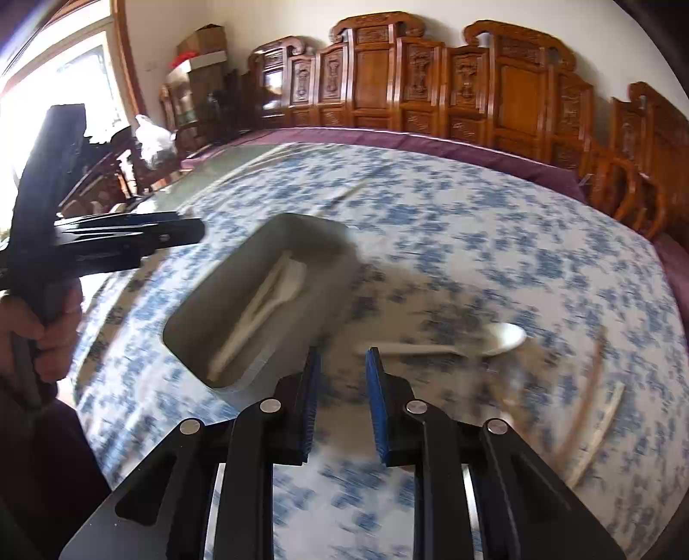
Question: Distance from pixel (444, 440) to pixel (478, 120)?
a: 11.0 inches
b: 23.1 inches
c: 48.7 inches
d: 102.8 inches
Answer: c: 48.7 inches

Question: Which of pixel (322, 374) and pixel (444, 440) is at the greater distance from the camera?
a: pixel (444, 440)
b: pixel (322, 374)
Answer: b: pixel (322, 374)

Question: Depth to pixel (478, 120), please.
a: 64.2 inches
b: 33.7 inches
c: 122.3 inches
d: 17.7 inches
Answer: b: 33.7 inches

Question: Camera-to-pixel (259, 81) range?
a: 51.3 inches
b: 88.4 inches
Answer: a: 51.3 inches

